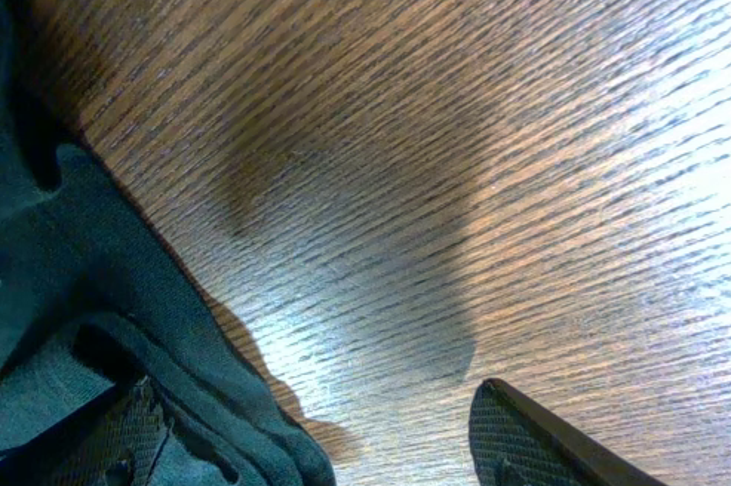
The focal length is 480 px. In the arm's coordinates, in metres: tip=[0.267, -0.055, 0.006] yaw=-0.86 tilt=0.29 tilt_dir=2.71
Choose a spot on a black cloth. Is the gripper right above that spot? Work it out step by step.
Black cloth: at (2, 251)
Going straight down, the gripper lands at: (332, 342)
Offset right in the image ≈ -0.080 m
Offset up in the image ≈ 0.014 m
Image right, in the arm's axes = (cos(yaw), sin(yaw)) = (cos(-0.86), sin(-0.86)) = (0.652, -0.758)
Image up, in the arm's axes = (-sin(yaw), cos(yaw)) = (0.758, 0.652)
Move = offset right × image right + offset up × image up = -0.080 × (0.652, -0.758) + 0.014 × (0.758, 0.652) = (-0.042, 0.070) m
New position = tip + move = (0.267, -0.055) + (-0.042, 0.070) = (0.225, 0.015) m
Length of the move = √((-0.042)² + 0.070²) = 0.082 m
Lined up (within 0.02 m)? 0.082 ≥ 0.02, so no
